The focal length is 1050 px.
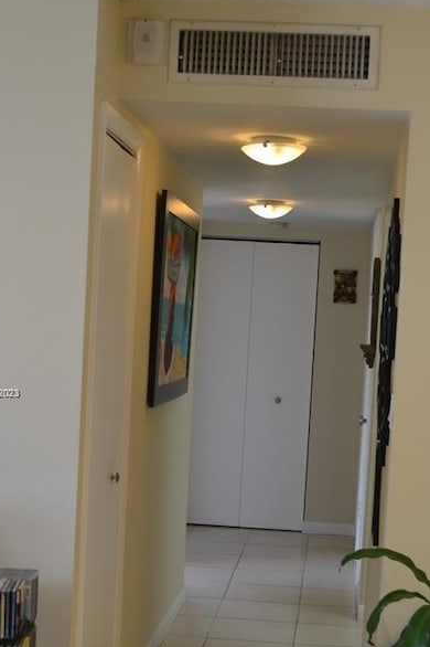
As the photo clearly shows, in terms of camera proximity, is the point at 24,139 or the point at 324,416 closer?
the point at 24,139

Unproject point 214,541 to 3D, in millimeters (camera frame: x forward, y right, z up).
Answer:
(7120, -4, -1492)

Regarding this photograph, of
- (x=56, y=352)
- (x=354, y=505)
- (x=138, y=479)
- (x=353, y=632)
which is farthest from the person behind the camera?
(x=354, y=505)

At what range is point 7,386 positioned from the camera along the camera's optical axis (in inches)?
124

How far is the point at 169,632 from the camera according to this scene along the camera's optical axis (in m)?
4.96

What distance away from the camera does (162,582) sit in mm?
4906

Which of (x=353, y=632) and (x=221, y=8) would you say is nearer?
(x=221, y=8)

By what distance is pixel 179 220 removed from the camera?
463cm

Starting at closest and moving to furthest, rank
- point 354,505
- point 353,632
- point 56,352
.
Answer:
point 56,352 → point 353,632 → point 354,505

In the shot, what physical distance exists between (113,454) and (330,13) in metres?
1.63

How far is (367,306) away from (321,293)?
1.20 feet

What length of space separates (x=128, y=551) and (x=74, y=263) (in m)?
1.41

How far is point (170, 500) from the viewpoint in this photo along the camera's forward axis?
5.02m

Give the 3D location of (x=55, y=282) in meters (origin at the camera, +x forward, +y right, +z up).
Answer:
(3.14, -0.47, 0.12)

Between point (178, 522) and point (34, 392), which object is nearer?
point (34, 392)

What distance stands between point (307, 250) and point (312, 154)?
333 centimetres

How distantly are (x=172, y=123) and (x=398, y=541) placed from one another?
165 cm

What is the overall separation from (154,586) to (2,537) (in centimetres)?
168

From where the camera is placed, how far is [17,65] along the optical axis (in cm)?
316

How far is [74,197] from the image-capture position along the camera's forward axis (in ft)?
10.3

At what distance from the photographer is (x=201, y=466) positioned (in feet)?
25.0

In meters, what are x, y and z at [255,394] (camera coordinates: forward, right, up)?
(7.59, 0.29, -0.52)

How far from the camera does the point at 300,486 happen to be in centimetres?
754
